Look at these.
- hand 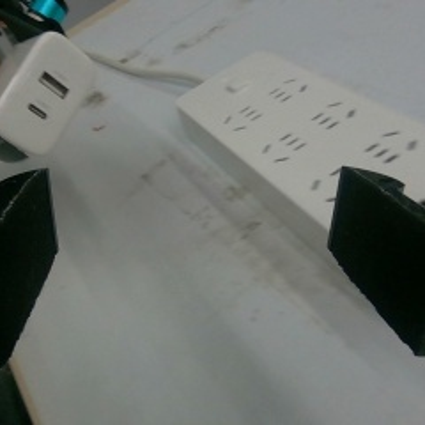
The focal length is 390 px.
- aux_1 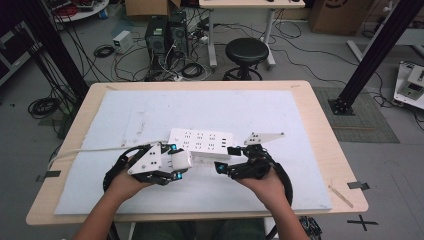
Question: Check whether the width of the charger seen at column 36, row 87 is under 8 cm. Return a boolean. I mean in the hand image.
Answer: True

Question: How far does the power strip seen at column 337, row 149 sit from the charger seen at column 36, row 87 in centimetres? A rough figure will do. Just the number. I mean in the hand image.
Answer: 16

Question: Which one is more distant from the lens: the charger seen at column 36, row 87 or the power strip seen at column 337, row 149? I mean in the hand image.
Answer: power strip

